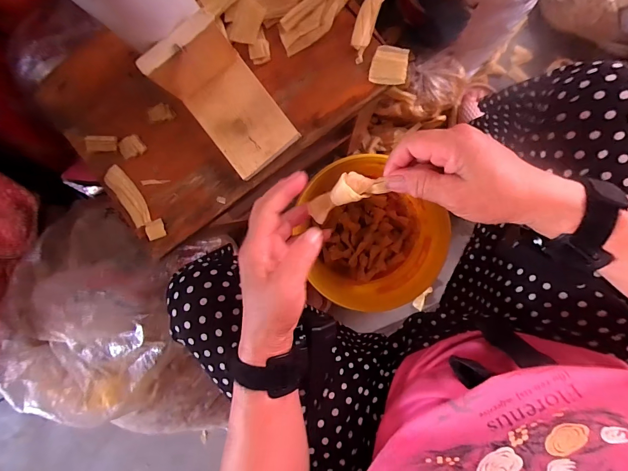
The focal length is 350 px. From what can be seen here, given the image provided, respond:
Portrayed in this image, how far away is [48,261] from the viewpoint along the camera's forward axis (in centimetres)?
54.2

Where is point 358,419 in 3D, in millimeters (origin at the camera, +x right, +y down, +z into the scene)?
(49, 202, 378)

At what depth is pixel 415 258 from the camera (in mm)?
677

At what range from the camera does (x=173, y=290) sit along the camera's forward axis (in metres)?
0.39

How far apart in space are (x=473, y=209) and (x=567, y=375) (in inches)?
5.28

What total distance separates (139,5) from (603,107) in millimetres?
393

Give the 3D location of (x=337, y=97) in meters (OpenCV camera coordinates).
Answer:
(0.025, -0.145, 0.364)

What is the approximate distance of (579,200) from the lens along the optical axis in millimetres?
241

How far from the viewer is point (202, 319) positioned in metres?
0.36

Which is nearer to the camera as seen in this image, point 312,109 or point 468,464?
point 468,464

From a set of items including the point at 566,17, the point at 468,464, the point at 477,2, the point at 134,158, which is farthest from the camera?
the point at 566,17

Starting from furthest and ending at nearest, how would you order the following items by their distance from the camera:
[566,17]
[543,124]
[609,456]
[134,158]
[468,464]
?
[566,17] → [134,158] → [543,124] → [468,464] → [609,456]

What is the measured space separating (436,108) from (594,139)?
43.8 centimetres

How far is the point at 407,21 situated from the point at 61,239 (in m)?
0.74

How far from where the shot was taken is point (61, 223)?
62.3 cm

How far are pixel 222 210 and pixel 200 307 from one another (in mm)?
108

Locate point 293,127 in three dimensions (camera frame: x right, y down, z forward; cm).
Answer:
(-2.2, -11.4, 36.5)

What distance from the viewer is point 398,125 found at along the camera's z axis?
76.0 cm

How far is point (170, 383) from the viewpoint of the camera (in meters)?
0.56

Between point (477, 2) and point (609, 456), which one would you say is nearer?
point (609, 456)

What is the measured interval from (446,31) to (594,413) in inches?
25.36

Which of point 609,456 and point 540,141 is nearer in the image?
point 609,456

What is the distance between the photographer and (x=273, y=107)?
0.36 meters
